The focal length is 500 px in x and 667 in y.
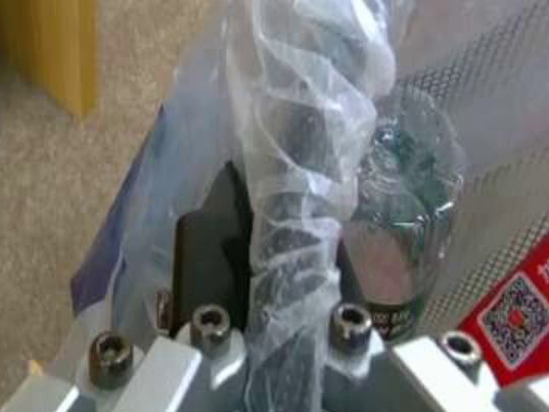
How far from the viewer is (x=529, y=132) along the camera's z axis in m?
0.20

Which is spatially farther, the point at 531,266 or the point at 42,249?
the point at 42,249

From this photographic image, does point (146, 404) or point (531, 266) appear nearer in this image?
point (146, 404)

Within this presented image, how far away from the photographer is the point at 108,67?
2.054 ft

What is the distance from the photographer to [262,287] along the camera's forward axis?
10.5 cm

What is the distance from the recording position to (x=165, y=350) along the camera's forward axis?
8.8 centimetres

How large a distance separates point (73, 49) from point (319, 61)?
1.333 ft

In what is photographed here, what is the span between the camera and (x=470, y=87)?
0.616ft

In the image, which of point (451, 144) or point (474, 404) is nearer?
point (474, 404)

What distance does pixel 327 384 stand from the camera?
0.10m

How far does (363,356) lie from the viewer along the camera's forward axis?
102mm

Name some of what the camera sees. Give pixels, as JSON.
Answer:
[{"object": "small bottle", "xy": [399, 244]}]

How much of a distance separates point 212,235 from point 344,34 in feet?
0.15

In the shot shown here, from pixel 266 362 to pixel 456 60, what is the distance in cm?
12.1

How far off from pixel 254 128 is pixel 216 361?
4.3 centimetres

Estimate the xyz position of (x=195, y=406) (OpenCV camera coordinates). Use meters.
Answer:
(-0.014, 0.026, 0.086)

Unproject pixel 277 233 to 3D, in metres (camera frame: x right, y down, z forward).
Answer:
(0.000, 0.004, 0.108)

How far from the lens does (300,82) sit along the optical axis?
114mm
